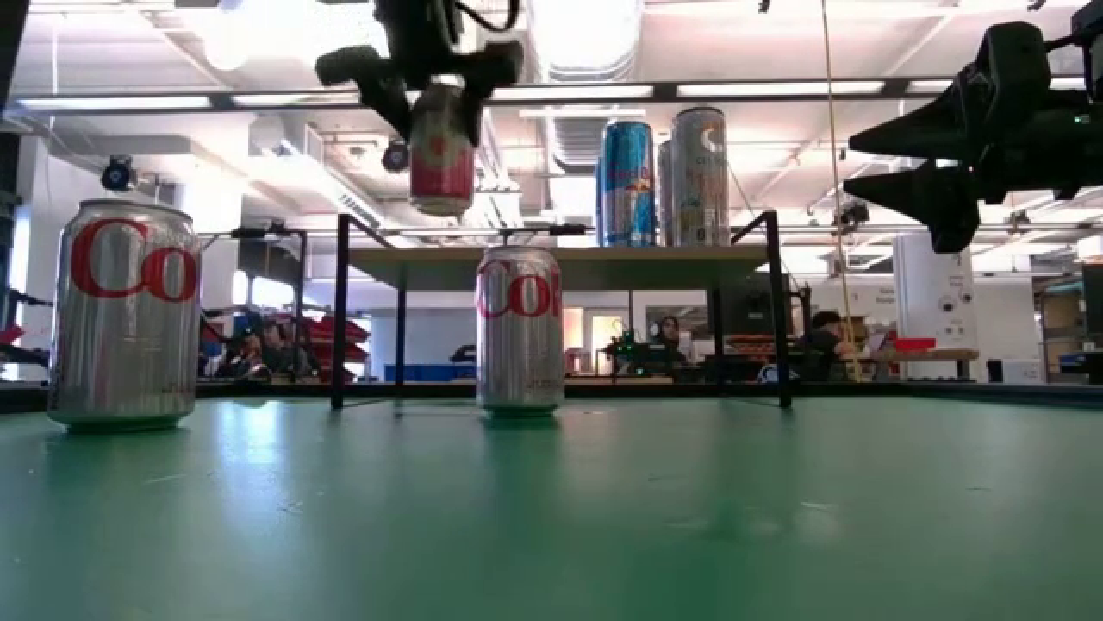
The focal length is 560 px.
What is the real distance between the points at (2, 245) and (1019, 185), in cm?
73.3
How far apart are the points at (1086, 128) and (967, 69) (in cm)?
9.2
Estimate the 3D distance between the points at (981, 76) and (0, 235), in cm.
73.1
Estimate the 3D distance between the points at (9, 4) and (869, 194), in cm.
66.5
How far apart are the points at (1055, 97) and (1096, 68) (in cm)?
3.4
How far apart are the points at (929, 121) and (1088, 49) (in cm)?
12.2
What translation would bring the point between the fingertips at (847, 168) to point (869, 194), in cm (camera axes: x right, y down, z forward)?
2.4, 1.9, 1.0
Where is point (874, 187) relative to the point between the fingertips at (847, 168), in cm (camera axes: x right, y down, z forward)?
2.9, 1.2, 1.2
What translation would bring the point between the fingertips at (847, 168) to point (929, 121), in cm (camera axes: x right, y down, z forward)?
3.4, -2.1, -4.7
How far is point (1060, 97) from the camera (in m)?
0.392
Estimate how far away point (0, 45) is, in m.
0.403
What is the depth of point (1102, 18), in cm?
38.9
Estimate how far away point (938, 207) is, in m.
0.441
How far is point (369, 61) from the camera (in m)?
0.527
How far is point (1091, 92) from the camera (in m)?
0.407
